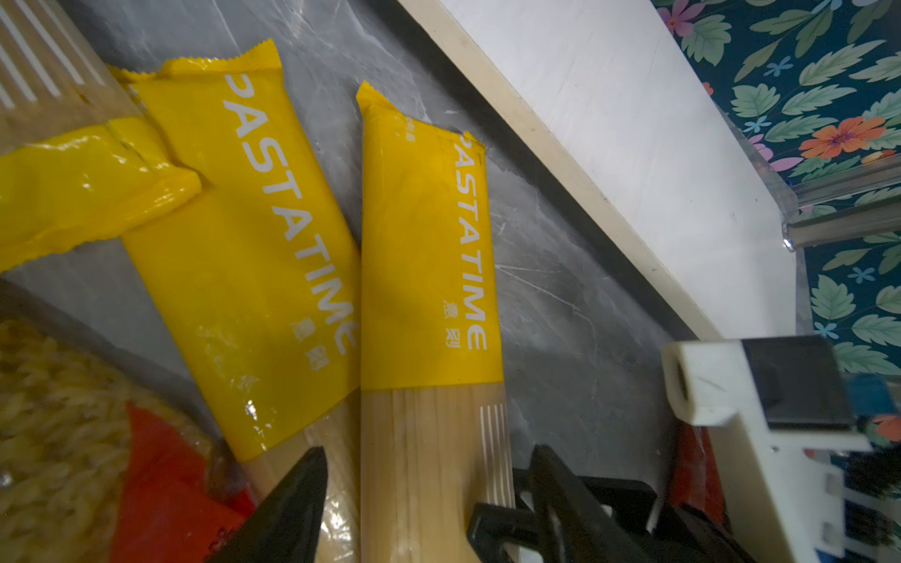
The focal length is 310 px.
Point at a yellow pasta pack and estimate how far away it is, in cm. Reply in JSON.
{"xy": [430, 298], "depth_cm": 15.3}
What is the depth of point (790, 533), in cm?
9.9
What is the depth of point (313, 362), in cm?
13.4
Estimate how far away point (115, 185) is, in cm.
10.7
